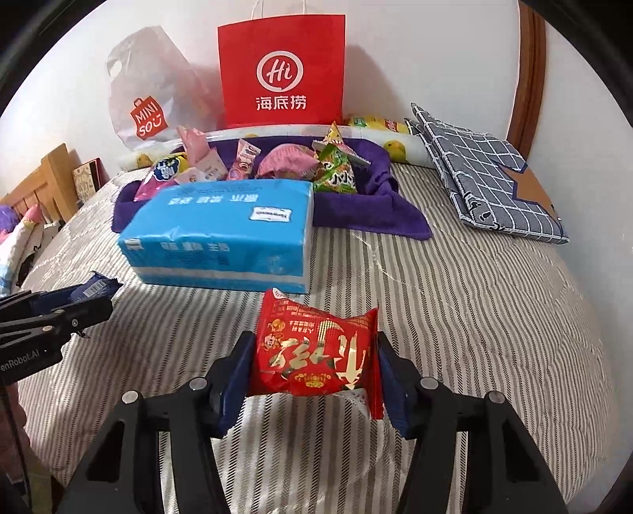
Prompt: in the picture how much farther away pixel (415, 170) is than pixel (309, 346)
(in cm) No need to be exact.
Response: approximately 27 cm

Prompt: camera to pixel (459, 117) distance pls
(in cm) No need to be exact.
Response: approximately 42 cm

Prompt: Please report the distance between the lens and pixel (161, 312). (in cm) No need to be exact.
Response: approximately 17 cm

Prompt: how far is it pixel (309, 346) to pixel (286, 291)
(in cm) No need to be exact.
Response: approximately 9 cm

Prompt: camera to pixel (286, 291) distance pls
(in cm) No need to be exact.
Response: approximately 19 cm

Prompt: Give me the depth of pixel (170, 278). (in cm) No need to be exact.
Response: approximately 18 cm

